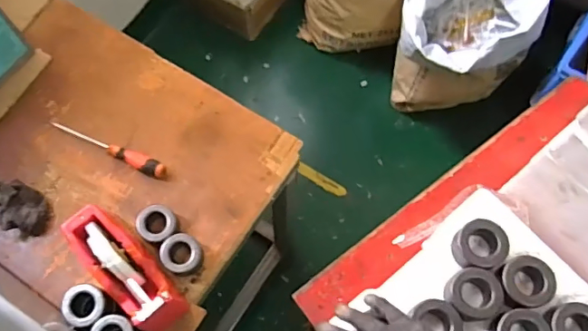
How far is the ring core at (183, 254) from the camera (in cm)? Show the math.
Edge pixels: (158, 254), (203, 254)
Real size across the line of sight ≈ 7.0 cm
Size in pixels = 203 − 158 = 45 px
Focal length ≈ 510 px
Depth = focal length × real size ÷ size in pixels = 510 × 7.0 ÷ 45 = 79.3 cm
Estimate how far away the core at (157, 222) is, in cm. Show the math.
Edge pixels: (139, 235), (173, 212)
Real size across the line of sight ≈ 6.5 cm
Size in pixels = √((173 − 139)² + (235 − 212)²) = 41 px
Depth = focal length × real size ÷ size in pixels = 510 × 6.5 ÷ 41 = 80.9 cm
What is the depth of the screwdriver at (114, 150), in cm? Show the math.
Edge pixels: (52, 122), (166, 178)
Real size across the line of sight ≈ 21.5 cm
Size in pixels = √((166 − 52)² + (178 − 122)²) = 127 px
Depth = focal length × real size ÷ size in pixels = 510 × 21.5 ÷ 127 = 86.3 cm
